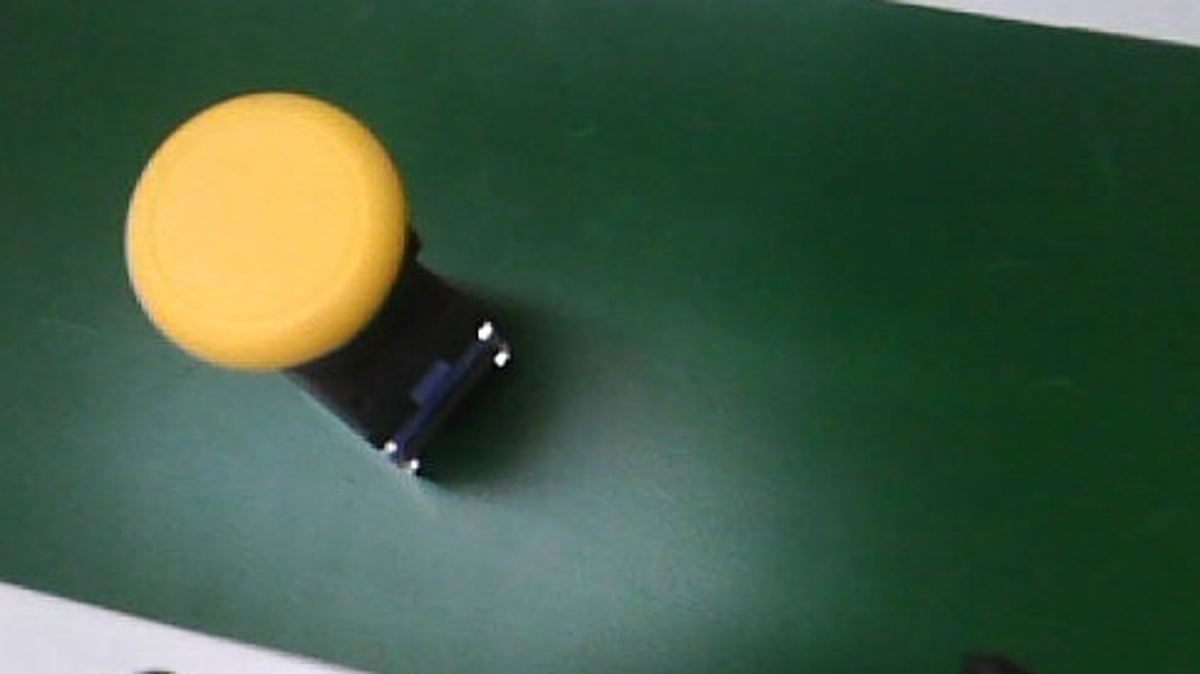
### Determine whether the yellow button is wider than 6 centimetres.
No

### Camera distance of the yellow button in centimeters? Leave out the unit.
15.4

